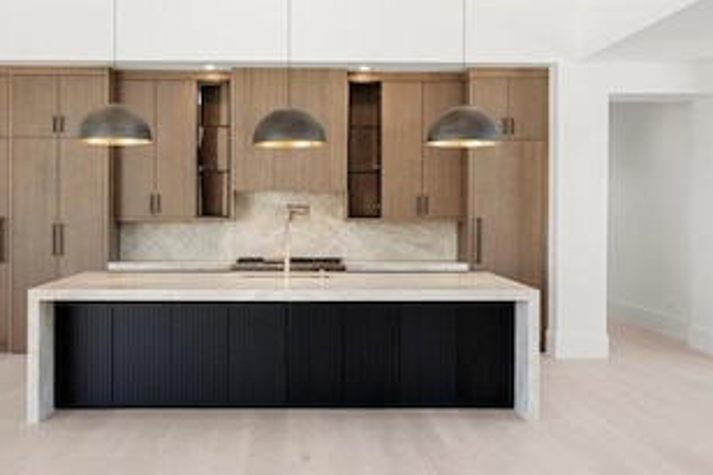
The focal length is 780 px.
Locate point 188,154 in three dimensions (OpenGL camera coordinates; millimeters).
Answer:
(-1613, 800, -7308)

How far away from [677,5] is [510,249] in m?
2.78

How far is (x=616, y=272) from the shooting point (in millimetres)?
9654

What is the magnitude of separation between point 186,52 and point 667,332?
5698 millimetres

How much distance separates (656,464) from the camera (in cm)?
430

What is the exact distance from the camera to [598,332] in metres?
7.30

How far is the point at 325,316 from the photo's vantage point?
208 inches

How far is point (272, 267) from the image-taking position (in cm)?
740

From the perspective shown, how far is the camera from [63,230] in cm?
706

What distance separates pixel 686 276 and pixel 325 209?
3.70m

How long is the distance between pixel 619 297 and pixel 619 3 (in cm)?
431

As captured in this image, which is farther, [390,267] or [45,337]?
[390,267]

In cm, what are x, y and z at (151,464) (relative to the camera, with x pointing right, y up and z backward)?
(-109, -120, -409)

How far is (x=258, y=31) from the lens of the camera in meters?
6.96

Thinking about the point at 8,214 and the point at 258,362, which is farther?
the point at 8,214

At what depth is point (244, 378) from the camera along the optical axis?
5.26 metres

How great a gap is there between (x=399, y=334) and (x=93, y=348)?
207 centimetres

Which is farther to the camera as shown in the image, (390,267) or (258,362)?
(390,267)

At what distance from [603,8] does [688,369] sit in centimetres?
313

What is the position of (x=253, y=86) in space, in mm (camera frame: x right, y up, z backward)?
(-980, 1421, -7219)

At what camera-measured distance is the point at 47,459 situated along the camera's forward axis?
4143 millimetres
